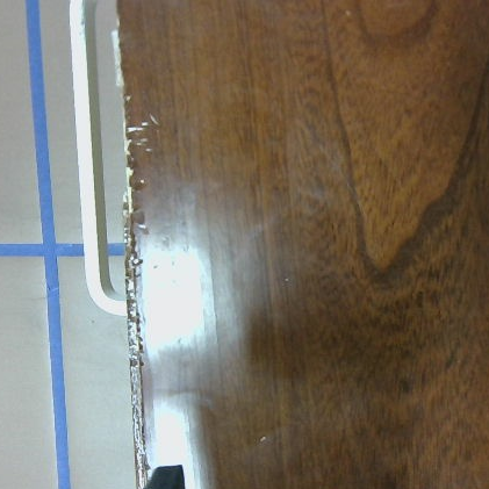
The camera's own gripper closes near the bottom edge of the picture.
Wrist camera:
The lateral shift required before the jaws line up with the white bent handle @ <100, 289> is 11.6 cm left.
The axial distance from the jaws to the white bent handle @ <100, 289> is 11.6 cm.
